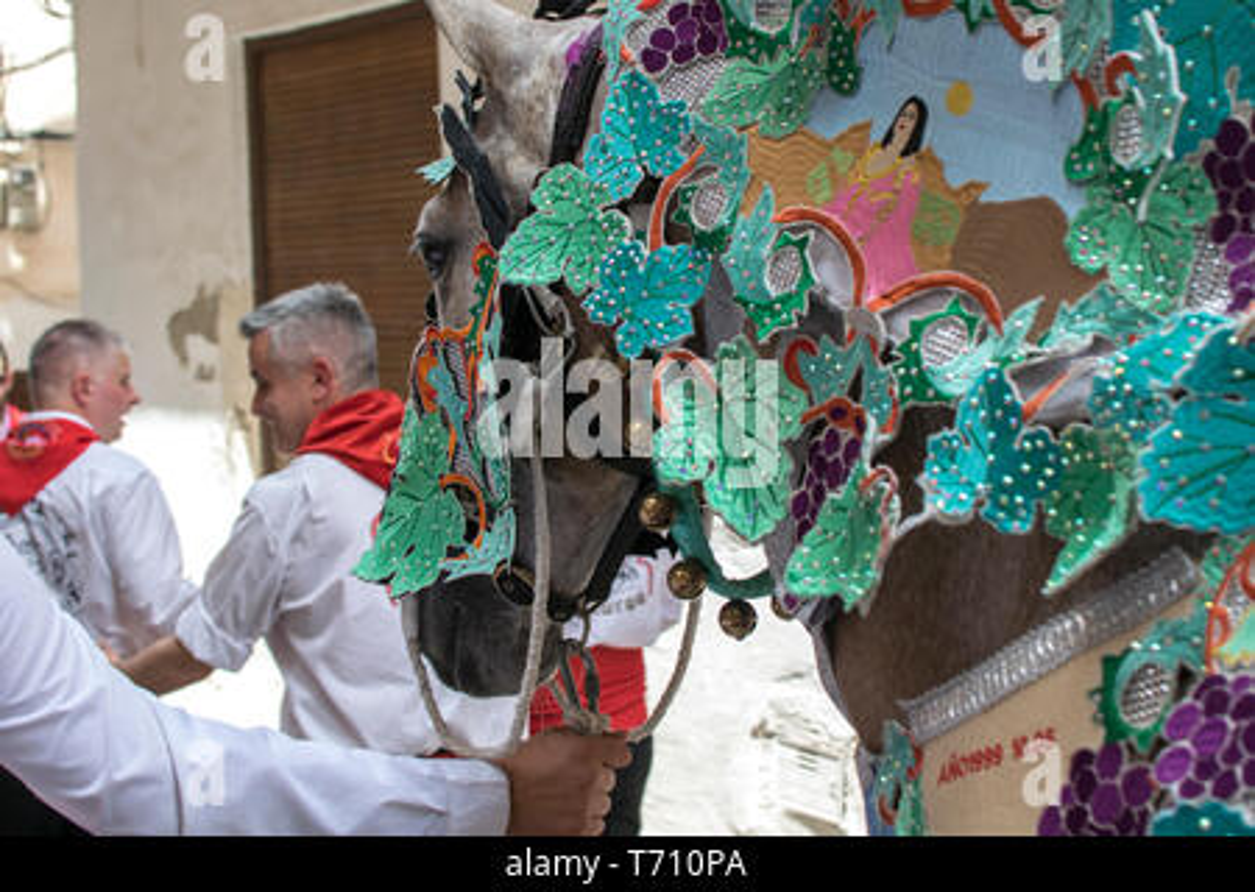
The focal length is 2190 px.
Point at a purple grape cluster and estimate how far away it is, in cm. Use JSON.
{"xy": [826, 466], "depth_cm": 166.0}
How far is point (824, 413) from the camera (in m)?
1.65
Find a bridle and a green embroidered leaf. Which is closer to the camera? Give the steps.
Bridle: at (640, 469), depth ≈ 189.7 cm
Green embroidered leaf: at (734, 439), depth ≈ 169.9 cm
Depths: 169.9 < 189.7
Closer: green embroidered leaf
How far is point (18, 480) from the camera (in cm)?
420.5
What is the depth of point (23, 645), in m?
2.22
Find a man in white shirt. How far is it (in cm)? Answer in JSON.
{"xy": [310, 542], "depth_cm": 338.3}
